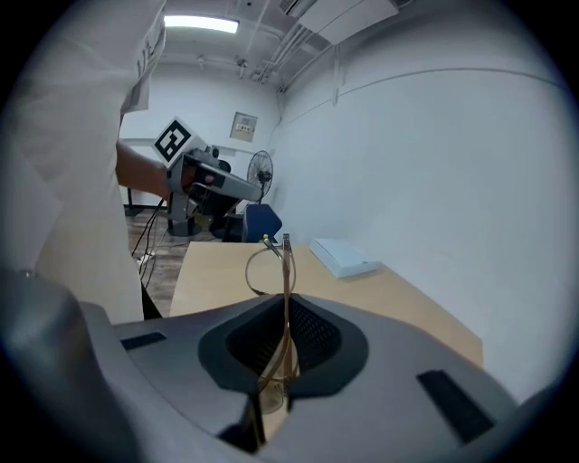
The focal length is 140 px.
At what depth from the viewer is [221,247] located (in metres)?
0.533

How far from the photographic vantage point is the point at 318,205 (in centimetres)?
132.7

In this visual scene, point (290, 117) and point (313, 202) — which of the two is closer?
point (313, 202)

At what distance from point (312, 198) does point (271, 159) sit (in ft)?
5.621

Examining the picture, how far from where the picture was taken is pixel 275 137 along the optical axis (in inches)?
96.94

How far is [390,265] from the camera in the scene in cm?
69.4

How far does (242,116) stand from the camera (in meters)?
2.098

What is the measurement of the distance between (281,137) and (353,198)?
2030 millimetres

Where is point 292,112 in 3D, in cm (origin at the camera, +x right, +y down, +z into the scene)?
(4.9, -195.0, 191.6)

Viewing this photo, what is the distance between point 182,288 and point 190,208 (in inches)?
10.94

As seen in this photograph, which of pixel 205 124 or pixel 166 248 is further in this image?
pixel 205 124

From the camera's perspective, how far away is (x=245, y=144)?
2.374 m

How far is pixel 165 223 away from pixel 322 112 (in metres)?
2.772

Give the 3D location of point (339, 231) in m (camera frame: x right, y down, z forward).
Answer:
(0.410, 0.032, 1.082)

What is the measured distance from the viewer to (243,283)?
1.292ft

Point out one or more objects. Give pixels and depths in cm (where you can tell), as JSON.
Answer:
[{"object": "glasses", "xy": [271, 261]}, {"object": "white box", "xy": [345, 255], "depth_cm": 60.5}]

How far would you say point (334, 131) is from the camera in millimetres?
1141

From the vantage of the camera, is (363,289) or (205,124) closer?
(363,289)
